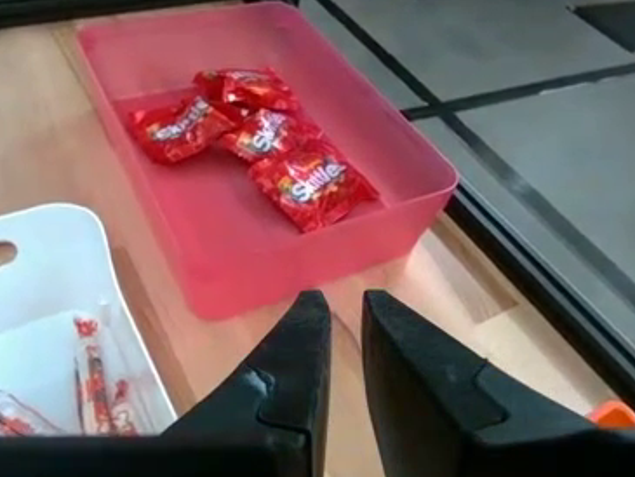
From the spot at pixel (x=474, y=58), how far is the spot at pixel (x=590, y=155) in feet? A rough figure will do. Format: JSON
=> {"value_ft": 2}
Please estimate how far the spot at pixel (x=4, y=423) lies from the spot at pixel (x=587, y=147). Use feet. A rough figure will do. Format: JSON
=> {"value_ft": 7}
The spot at pixel (x=590, y=155) closer than 4 feet to the lens? Format: JSON
=> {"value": false}
How far off is the spot at pixel (x=576, y=126) from the spot at pixel (x=58, y=354) in feet? A rough figure will do. Format: JSON
=> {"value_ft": 7}
